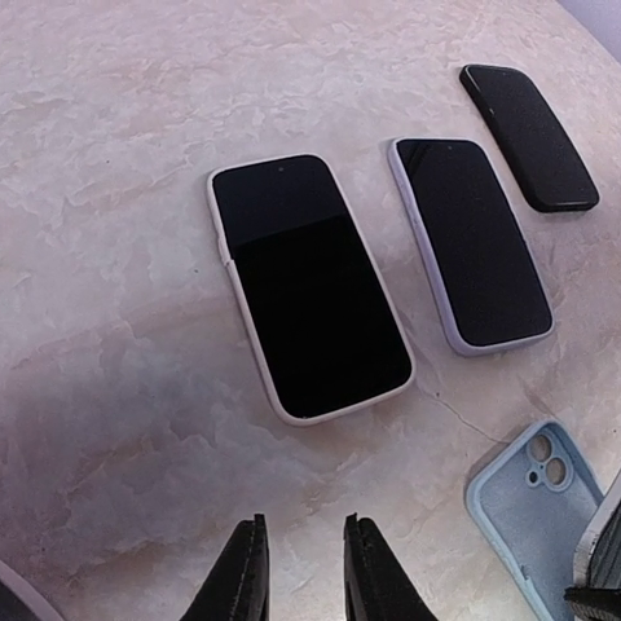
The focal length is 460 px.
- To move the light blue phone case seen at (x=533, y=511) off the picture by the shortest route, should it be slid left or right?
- Right
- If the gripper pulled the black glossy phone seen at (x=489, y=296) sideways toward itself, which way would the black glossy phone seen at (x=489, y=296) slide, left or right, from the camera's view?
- Left
